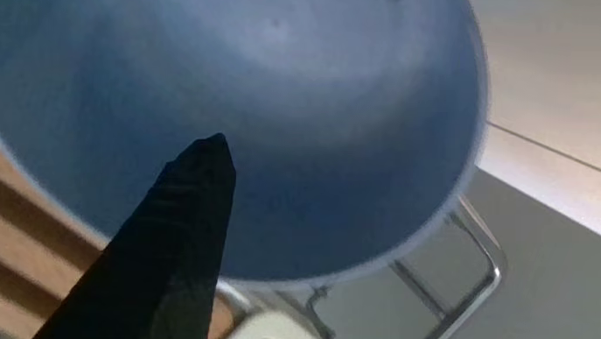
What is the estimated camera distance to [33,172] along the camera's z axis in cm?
15.7

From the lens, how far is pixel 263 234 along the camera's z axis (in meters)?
0.178

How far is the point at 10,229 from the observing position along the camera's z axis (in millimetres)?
173

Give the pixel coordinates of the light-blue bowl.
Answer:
(221,52)

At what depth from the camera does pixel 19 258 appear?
6.93 inches

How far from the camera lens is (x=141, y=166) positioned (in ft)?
0.606

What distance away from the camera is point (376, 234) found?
6.38 inches

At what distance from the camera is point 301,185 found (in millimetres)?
187

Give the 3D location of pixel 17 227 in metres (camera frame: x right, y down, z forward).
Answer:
(-0.078, 0.016, 0.174)

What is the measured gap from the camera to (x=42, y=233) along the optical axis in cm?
17.9

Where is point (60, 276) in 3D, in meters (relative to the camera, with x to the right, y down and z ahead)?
(-0.069, 0.032, 0.181)
